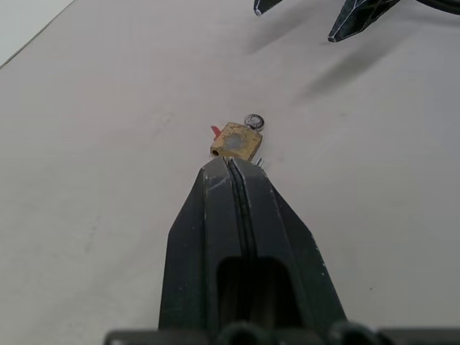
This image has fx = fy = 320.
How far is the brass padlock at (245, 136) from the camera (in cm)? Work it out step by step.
True span ≈ 2.5 cm
Edges: (221, 132), (261, 139)
Span in the image = √((261 − 221)² + (139 − 132)²) = 41 px
Distance = focal length × true span ÷ span in the image = 320 × 2.5 ÷ 41 = 19.5 cm
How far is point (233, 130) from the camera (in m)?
0.198
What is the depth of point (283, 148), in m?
0.197
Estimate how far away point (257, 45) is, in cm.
26.4
